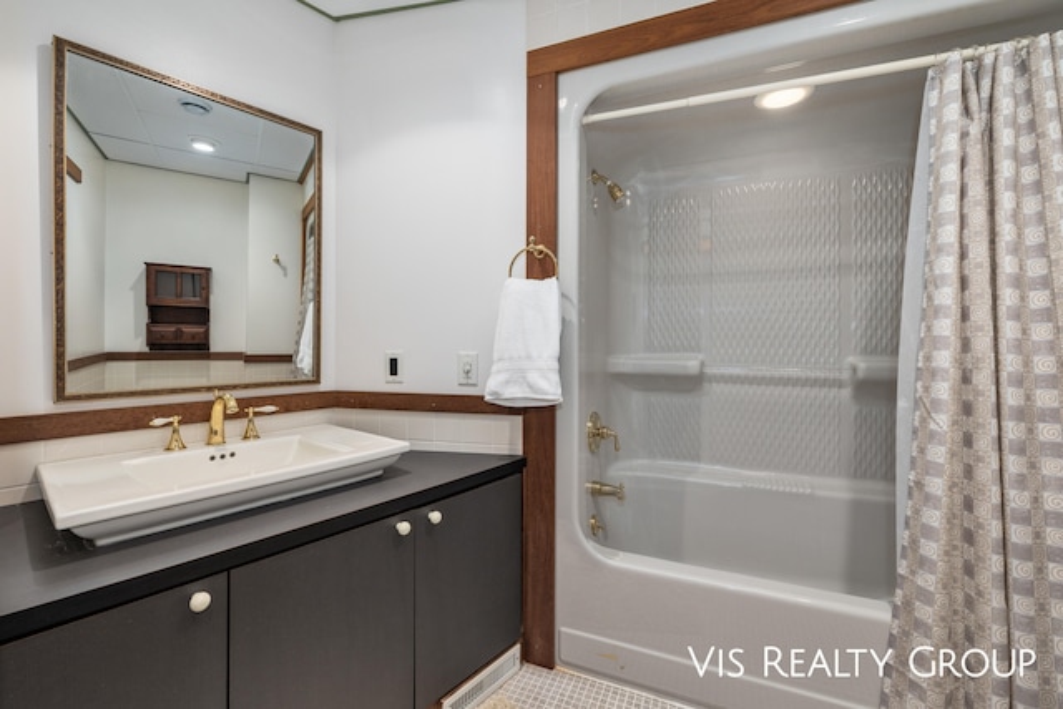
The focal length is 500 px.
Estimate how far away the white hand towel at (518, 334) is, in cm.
153.7
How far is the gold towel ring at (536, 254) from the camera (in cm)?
160.6
